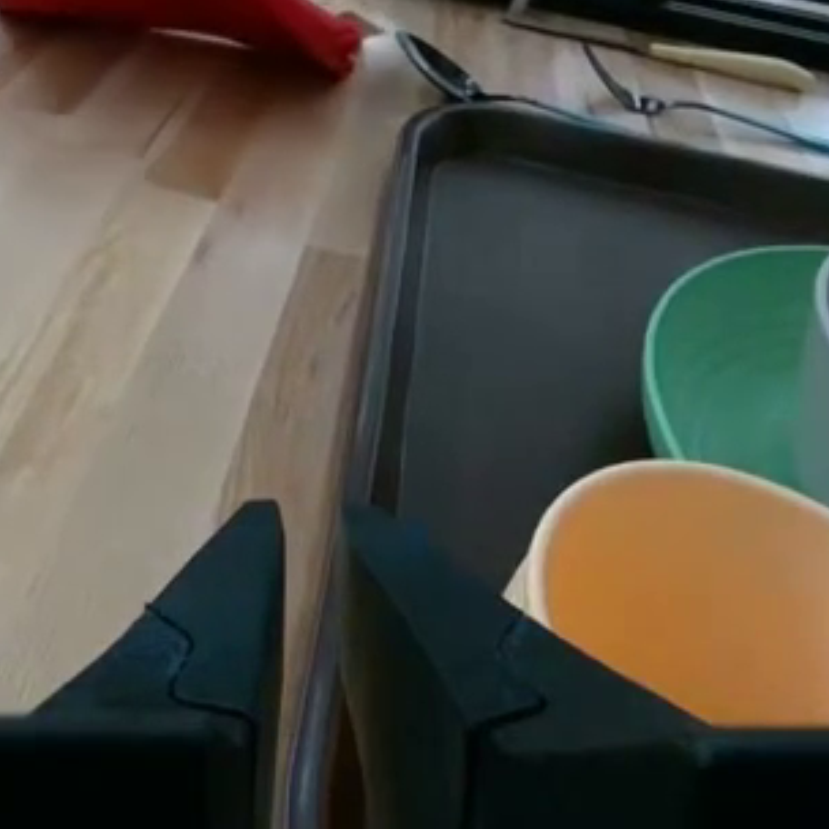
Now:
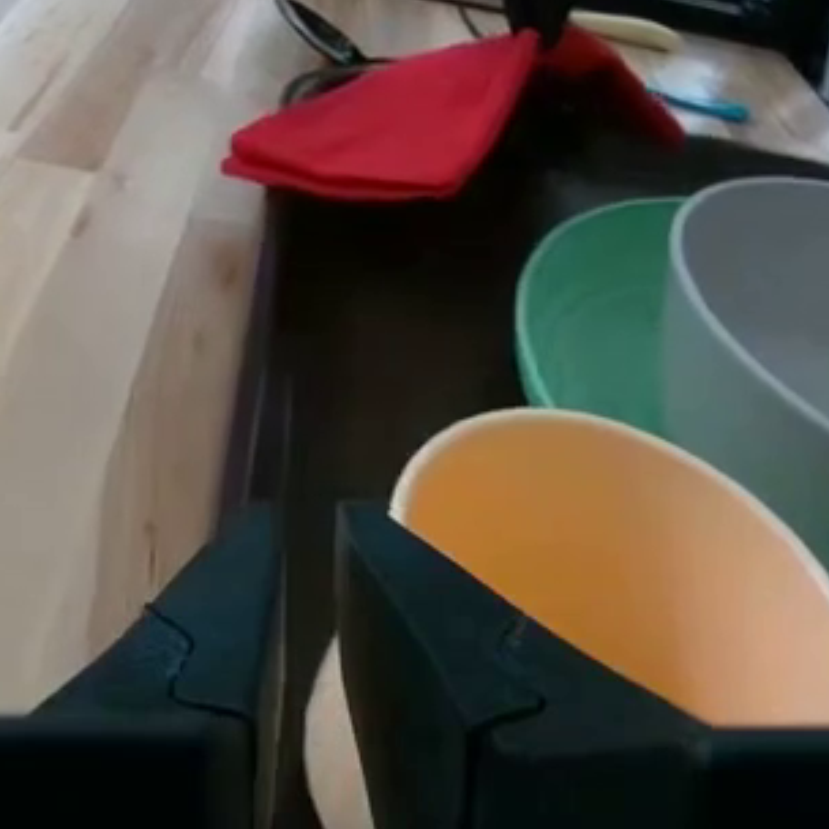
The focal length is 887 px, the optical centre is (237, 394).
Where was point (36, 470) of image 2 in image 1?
[154, 490]
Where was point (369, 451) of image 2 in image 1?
[488, 493]
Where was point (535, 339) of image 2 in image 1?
[665, 389]
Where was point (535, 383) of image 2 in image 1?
[665, 436]
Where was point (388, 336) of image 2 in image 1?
[505, 375]
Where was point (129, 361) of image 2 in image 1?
[246, 387]
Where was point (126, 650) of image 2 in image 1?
on the gripper
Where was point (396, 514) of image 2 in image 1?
[538, 558]
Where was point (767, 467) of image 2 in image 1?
out of view
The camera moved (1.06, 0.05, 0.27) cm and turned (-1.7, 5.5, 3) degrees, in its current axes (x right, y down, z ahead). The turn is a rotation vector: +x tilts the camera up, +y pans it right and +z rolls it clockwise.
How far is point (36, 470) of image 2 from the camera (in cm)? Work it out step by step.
In image 1: (154, 490)
Lens distortion: small
With the camera's turn undone = (154, 490) rotated by (1.7, -5.5, -3) degrees = (72, 471)
Disparity in x = 72 - 36 = 36 px
Pixels from centre = 72 - 237 = -165 px
Depth = (focal length · move right - pixels from centre · move ahead) / disparity = (887 · 1.06 - (-165) · 0.27) / 36 = (940.22 - (-44.55)) / 36 = 984.77 / 36 = 27.4 cm
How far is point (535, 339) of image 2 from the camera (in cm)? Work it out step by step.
In image 1: (665, 389)
Lens distortion: small
With the camera's turn undone = (665, 389) rotated by (1.7, -5.5, -3) degrees = (563, 344)
Disparity in x = 563 - 535 = 28 px
Pixels from centre = 563 - 237 = 326 px
Depth = (focal length · move right - pixels from centre · move ahead) / disparity = (887 · 1.06 - 326 · 0.27) / 28 = (940.22 - 88.02) / 28 = 852.2 / 28 = 30.4 cm
